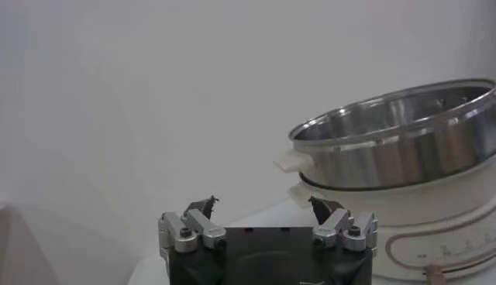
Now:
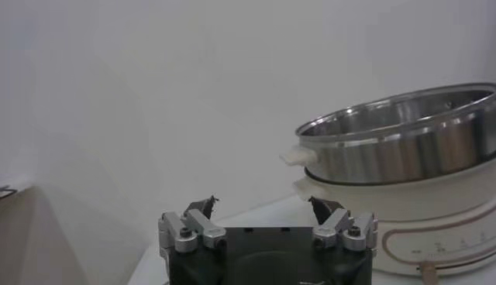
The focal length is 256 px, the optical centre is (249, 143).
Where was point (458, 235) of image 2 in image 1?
[461, 237]
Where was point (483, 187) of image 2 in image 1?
[484, 186]
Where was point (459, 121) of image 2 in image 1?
[457, 120]
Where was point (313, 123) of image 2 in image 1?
[306, 125]
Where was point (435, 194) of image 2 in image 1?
[436, 196]
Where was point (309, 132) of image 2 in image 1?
[302, 135]
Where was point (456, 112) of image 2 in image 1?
[454, 112]
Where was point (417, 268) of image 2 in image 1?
[423, 273]
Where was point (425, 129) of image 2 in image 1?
[424, 130]
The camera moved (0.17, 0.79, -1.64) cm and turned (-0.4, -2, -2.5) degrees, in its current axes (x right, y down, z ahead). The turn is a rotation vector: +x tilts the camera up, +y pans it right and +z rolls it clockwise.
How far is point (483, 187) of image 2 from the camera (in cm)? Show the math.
In image 1: (484, 186)
Lens distortion: small
With the camera's turn undone = (484, 186) rotated by (0.4, 2, 2.5) degrees = (499, 196)
Shift in x = 499 - 483 = 16 px
Pixels from centre = 499 - 249 = 250 px
Depth = (focal length · move right - pixels from centre · move ahead) / shift = (256 · 0.17 - 250 · (-1.64)) / 16 = (43.52 - (-410)) / 16 = 453.52 / 16 = 28.3 cm
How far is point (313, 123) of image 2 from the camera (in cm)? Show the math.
In image 1: (306, 125)
Lens distortion: small
With the camera's turn undone = (306, 125) rotated by (0.4, 2, 2.5) degrees = (316, 126)
Shift in x = 316 - 313 = 3 px, too small to triangulate
Estimated depth ≈ 49.4 cm
